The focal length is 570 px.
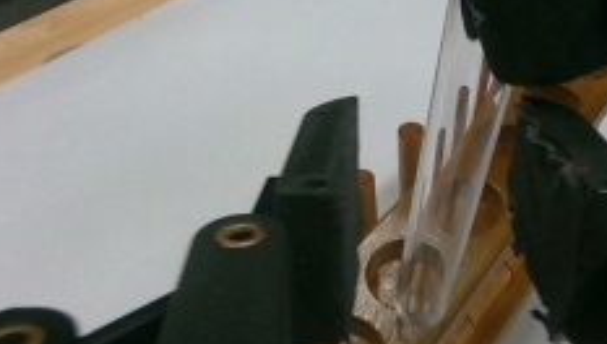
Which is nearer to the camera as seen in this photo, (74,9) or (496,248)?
(496,248)

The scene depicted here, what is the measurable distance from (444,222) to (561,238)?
0.088ft

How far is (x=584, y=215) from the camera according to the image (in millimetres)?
67

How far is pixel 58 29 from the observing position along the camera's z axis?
45.8 centimetres

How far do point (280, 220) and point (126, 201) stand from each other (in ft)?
0.78

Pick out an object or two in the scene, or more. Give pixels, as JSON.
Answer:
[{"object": "glass", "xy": [457, 165]}]

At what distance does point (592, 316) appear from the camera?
0.07 meters

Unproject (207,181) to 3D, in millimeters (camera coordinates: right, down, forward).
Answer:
(-49, 4, 305)

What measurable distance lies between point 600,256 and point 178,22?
1.274 feet

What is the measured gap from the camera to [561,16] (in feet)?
0.25

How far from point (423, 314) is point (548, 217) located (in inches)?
2.43

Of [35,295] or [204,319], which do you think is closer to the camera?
[204,319]

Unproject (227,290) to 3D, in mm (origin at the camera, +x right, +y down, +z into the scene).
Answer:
(-8, 13, 66)

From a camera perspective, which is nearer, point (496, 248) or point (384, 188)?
point (496, 248)

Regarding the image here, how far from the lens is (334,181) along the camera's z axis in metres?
0.08

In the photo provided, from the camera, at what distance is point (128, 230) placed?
0.29 metres

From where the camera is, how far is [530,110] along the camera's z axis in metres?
0.09

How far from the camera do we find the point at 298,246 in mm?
80
